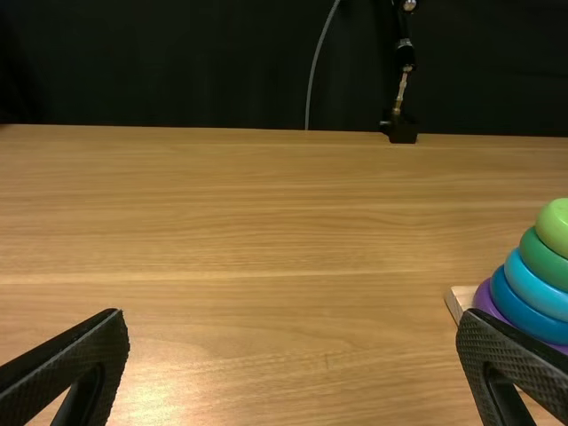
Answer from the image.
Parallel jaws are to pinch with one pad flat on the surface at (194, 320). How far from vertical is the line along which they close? ~0 degrees
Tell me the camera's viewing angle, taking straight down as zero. ~55 degrees
